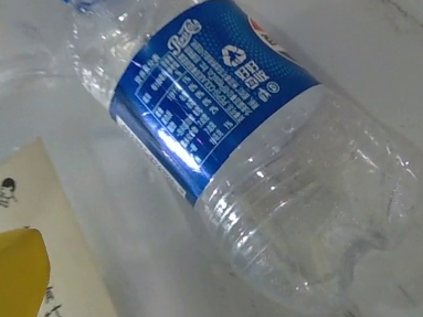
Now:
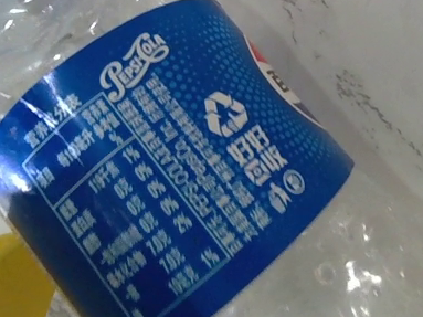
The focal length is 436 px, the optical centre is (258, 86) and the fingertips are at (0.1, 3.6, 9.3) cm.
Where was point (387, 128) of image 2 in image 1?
[403, 16]
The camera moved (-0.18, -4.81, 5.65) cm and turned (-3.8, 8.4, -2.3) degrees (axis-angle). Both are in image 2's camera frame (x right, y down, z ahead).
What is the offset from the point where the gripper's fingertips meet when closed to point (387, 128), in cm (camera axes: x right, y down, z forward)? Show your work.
Same point in image 1: (403, 16)
Lens distortion: small
With the camera's turn undone = (403, 16) rotated by (3.8, -8.4, 2.3) degrees = (339, -6)
Disparity in y = -6 - 128 = -134 px
Pixels from centre = -6 - 86 = -92 px
Depth = (focal length × move down - pixels from centre × move ahead) / disparity = (436 × (-4.81) - (-92) × 5.65) / (-134) = (-2097.16 - (-519.8)) / (-134) = -1577.36 / (-134) = 11.8 cm
Right of the camera = (x - centre x) × depth / focal length = (387 - 258) × 11.8 / 436 = 3.5 cm
Down from the camera = (y - centre y) × depth / focal length = (128 - 86) × 11.8 / 436 = 1.1 cm
From the fingertips = (right, down, depth) - fingertips = (3.5, 1.1, 11.8) - (0.1, 3.6, 9.3) = (3.4, -2.5, 2.5) cm
Would closing now pinch that exact spot? no
